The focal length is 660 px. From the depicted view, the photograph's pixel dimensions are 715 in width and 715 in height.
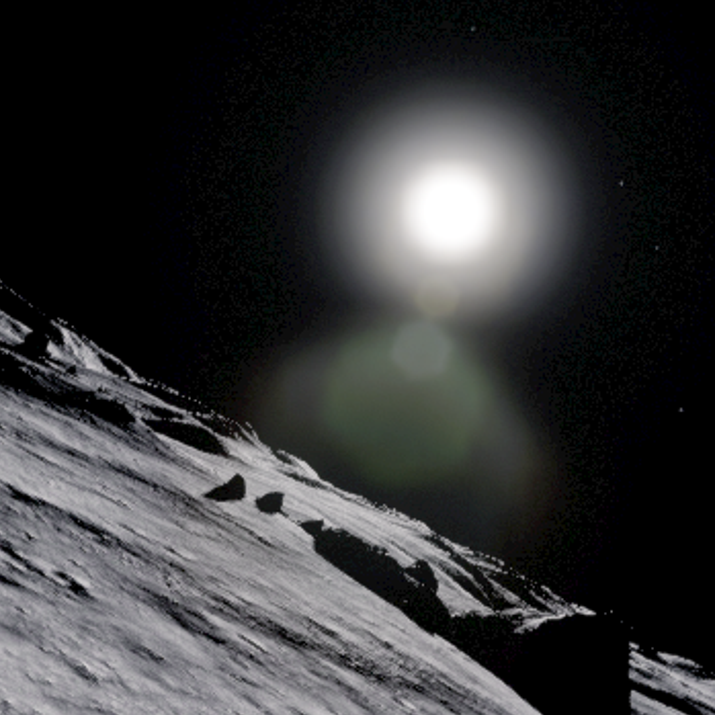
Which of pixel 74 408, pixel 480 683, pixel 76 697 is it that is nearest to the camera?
pixel 76 697

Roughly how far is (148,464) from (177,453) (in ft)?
37.9

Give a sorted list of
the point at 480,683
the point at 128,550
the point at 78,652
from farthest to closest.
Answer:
1. the point at 480,683
2. the point at 128,550
3. the point at 78,652

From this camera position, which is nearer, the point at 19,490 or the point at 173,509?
the point at 19,490

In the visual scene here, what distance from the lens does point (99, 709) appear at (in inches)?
382

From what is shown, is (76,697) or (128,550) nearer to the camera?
(76,697)

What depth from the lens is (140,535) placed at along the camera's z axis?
22.2 meters

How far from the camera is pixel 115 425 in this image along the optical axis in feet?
160

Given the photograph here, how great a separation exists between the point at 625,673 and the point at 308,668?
87.3 feet

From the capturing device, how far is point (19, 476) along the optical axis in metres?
22.0

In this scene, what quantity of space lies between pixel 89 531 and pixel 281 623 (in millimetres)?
5958

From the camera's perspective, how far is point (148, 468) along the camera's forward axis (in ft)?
126

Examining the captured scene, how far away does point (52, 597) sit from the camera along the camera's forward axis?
514 inches

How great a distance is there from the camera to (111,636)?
12.6 m

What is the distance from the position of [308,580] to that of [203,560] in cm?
696

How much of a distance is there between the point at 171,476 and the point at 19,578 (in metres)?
26.6

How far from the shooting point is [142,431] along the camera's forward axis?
51.9 metres

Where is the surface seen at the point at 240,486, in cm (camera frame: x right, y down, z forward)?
(-726, 833, 4446)

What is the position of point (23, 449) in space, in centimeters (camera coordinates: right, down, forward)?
(-1255, 346, 2705)

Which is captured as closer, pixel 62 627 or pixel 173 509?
pixel 62 627

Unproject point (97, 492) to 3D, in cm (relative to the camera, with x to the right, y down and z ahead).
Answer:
(-938, 493, 2584)

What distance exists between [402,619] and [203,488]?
15099mm

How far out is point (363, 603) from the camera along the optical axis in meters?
30.3
